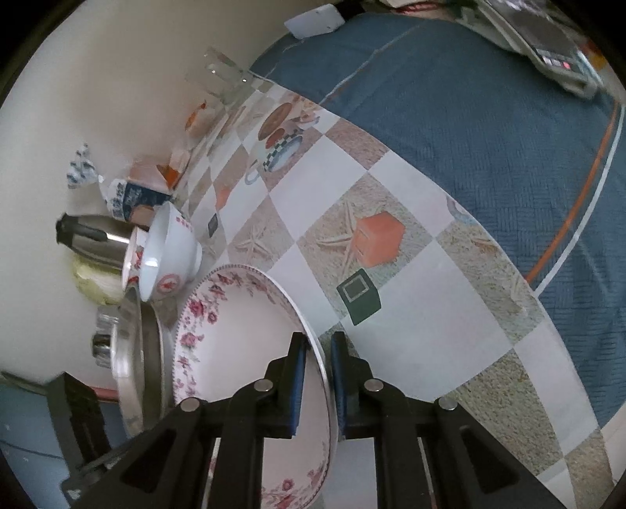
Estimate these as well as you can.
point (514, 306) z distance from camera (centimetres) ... 7.7
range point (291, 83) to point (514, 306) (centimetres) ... 31.4
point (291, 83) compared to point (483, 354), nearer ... point (483, 354)
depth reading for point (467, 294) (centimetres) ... 9.1
